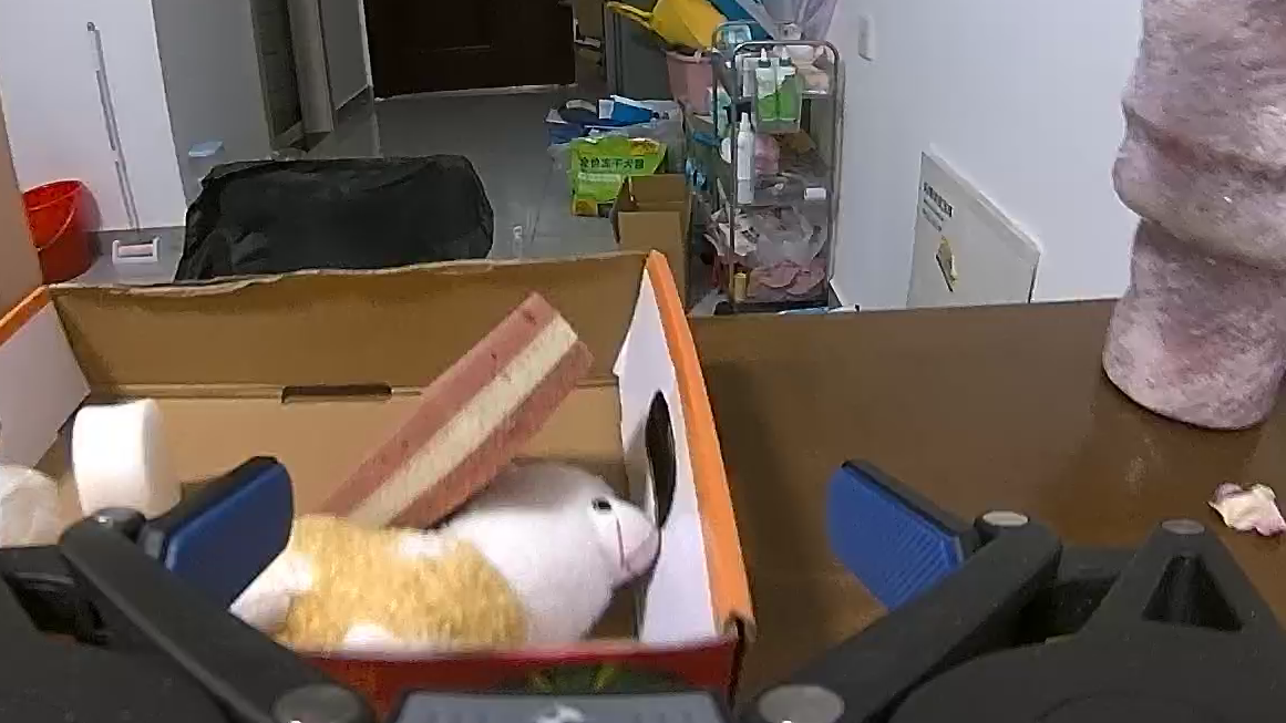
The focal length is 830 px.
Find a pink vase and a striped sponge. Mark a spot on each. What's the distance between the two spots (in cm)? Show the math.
Pink vase: at (1240, 155), depth ≈ 25.8 cm
Striped sponge: at (464, 430), depth ≈ 23.7 cm
Offset across the image ≈ 32.7 cm
Depth offset = 25.8 − 23.7 = 2.1 cm
Distance = √(offset across the image² + depth offset²) = √(32.7² + 2.1²) = 32.8 cm
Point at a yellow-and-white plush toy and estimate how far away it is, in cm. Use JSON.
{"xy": [526, 569], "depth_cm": 22.5}
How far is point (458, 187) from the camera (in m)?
1.122
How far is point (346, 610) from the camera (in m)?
0.208
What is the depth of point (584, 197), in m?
2.502
